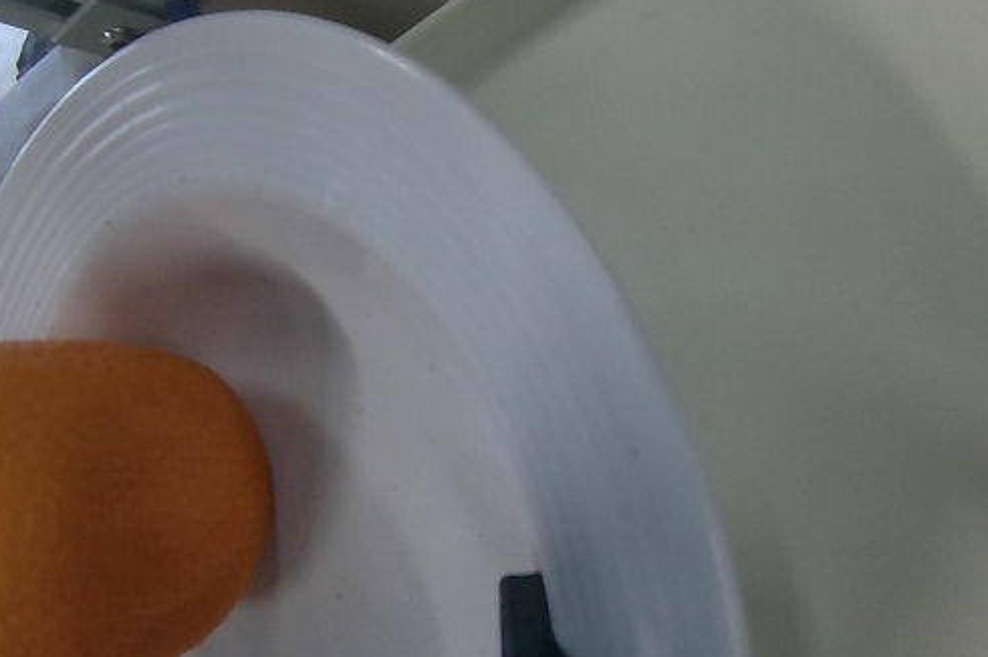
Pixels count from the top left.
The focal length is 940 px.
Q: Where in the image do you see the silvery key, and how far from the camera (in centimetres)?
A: no silvery key visible
